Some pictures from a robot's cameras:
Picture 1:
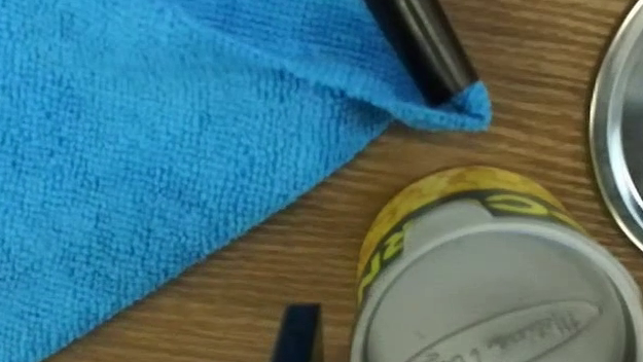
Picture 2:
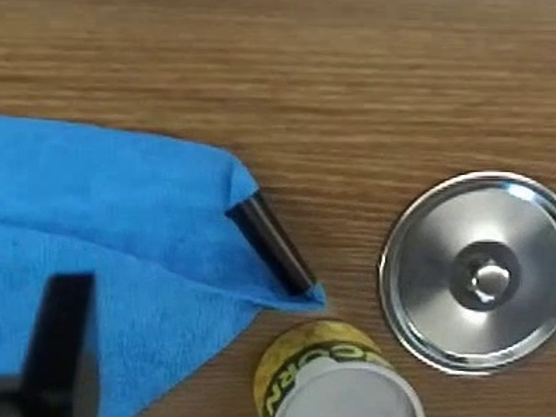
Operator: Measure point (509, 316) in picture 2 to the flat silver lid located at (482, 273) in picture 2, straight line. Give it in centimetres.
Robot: 2.6
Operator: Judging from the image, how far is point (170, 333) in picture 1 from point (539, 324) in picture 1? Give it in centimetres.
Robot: 11.7
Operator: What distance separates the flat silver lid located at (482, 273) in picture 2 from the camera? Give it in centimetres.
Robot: 49.0
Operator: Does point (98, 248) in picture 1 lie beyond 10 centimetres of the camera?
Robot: Yes.
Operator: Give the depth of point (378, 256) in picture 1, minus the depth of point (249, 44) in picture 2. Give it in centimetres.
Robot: -28.9
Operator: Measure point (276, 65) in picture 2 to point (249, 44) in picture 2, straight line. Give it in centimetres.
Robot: 1.6
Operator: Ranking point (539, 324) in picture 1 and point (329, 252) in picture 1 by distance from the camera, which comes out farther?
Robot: point (329, 252) in picture 1
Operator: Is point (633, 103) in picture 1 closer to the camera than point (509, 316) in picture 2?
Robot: Yes.
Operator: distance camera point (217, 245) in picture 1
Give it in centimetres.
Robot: 21.8
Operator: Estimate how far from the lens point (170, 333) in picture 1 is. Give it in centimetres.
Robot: 23.3
